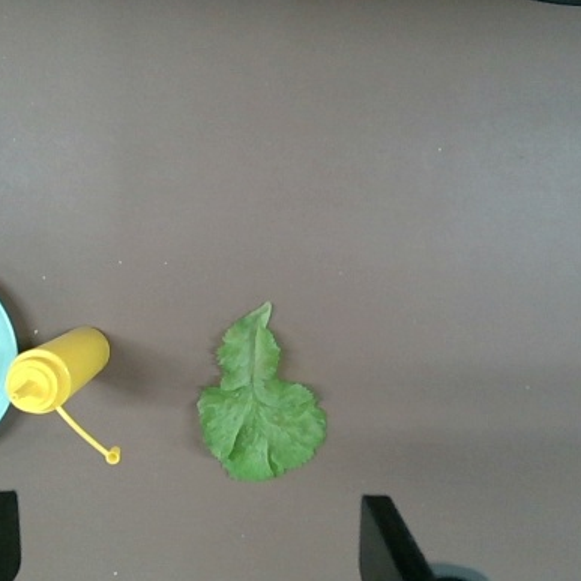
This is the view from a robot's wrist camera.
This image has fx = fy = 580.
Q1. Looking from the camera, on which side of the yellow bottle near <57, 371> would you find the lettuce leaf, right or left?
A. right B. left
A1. A.

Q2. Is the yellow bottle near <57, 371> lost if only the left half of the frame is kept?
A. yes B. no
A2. B.

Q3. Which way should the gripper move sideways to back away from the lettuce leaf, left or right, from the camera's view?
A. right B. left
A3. B.

